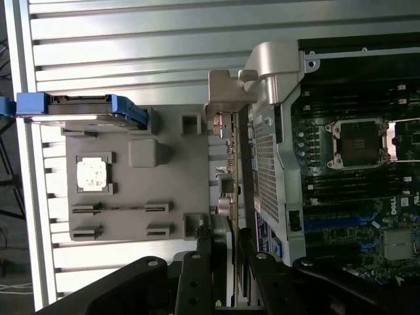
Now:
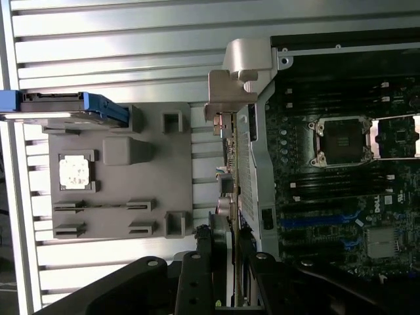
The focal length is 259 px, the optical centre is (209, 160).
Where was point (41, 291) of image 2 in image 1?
[57, 293]
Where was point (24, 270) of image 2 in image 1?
[40, 273]
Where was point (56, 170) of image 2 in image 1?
[73, 173]
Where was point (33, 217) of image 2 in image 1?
[50, 219]
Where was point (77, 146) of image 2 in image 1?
[94, 148]
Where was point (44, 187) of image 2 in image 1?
[61, 189]
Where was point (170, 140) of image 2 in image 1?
[187, 142]
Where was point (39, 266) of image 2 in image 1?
[55, 269]
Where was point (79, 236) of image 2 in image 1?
[96, 238]
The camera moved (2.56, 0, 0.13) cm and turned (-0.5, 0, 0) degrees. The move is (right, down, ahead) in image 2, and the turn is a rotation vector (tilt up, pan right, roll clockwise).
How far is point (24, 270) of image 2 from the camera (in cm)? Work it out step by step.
In image 1: (40, 273)
Lens distortion: small
Corrected for the turn = (40, 273) rotated by (0.5, 0, 0) degrees = (41, 270)
Parallax in x = 41 - 24 = 17 px
Pixels from centre = 41 - 209 = -168 px
Depth = (focal length * move right - pixels from centre * move ahead) / parallax = (259 * 2.56 - (-168) * 0.13) / 17 = (663.04 - (-21.84)) / 17 = 684.88 / 17 = 40.3 cm
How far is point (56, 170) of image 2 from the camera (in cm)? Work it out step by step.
In image 1: (73, 173)
Lens distortion: small
Corrected for the turn = (73, 173) rotated by (0.5, 0, 0) degrees = (73, 171)
Parallax in x = 73 - 56 = 17 px
Pixels from centre = 73 - 209 = -136 px
Depth = (focal length * move right - pixels from centre * move ahead) / parallax = (259 * 2.56 - (-136) * 0.13) / 17 = (663.04 - (-17.68)) / 17 = 680.72 / 17 = 40.0 cm
